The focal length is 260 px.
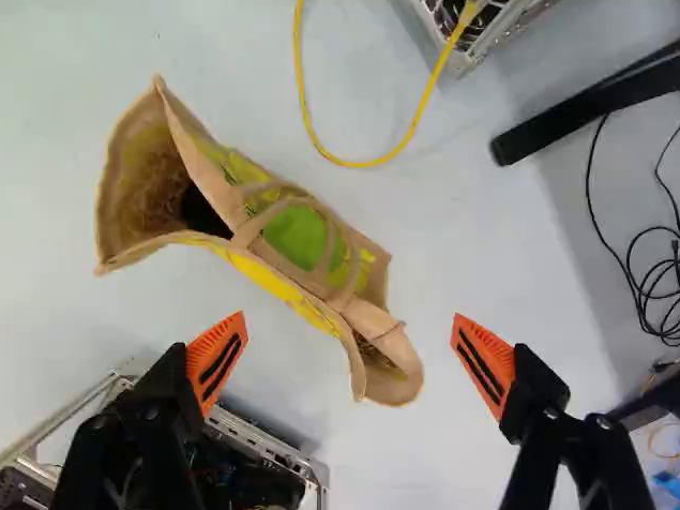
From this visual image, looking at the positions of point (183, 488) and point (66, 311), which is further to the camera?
point (66, 311)

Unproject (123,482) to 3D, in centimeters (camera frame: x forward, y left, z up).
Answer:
(9.9, 8.7, -9.2)

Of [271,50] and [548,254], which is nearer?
[271,50]

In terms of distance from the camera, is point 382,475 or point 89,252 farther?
point 382,475

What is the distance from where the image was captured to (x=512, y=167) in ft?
1.912

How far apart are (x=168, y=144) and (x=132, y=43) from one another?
15.27 inches

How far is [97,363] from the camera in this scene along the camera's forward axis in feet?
2.049

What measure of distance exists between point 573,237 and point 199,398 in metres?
0.822

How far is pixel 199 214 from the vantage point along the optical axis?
545 millimetres

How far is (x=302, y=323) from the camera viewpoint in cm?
62.9

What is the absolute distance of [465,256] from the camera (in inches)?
24.12

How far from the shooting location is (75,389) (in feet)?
2.075

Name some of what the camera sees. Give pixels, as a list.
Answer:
- yellow cable [366, 163]
- bag [259, 228]

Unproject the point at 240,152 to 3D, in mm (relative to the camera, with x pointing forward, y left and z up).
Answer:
(561, 211, 218)

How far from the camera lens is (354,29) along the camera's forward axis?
530 millimetres

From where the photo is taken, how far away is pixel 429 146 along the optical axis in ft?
1.872

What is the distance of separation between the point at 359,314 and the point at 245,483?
53.1 centimetres

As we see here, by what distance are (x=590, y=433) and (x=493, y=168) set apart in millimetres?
616
